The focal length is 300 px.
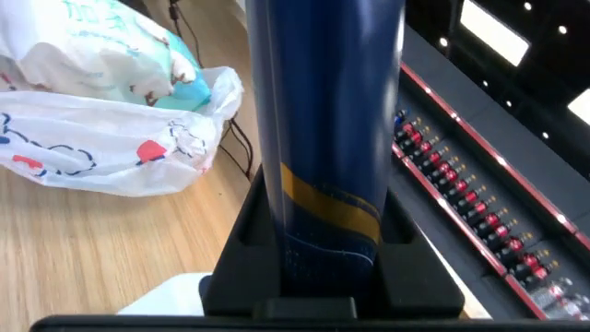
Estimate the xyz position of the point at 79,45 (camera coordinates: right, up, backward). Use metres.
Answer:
(-0.183, 0.103, -0.256)

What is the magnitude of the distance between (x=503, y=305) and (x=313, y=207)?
210.7 cm

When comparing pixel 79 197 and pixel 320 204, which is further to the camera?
pixel 79 197

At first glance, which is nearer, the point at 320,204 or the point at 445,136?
the point at 320,204

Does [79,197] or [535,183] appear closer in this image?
[79,197]

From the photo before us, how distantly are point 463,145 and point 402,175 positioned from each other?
0.413m

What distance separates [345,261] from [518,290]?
6.223ft

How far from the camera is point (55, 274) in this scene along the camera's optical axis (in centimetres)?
18.2

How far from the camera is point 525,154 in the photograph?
177.7 centimetres

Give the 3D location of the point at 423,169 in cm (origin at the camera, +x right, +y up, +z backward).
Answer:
(79.2, -2.2, -182.8)

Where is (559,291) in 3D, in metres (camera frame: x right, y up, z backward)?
(1.295, -0.615, -1.457)

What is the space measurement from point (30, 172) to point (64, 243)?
2.03 inches

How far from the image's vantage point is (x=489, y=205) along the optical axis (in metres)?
1.687

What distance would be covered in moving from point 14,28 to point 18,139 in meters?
0.113

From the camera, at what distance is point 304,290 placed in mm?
71

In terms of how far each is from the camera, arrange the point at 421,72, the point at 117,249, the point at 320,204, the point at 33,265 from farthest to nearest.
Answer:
the point at 421,72 → the point at 117,249 → the point at 33,265 → the point at 320,204

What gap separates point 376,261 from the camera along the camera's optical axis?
2.84 inches

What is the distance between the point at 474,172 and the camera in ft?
5.759

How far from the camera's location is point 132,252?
23.5cm

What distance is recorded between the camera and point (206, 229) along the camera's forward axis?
334 millimetres

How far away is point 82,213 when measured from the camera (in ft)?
0.730

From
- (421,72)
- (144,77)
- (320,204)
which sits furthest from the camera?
(421,72)

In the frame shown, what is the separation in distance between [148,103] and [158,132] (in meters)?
0.117
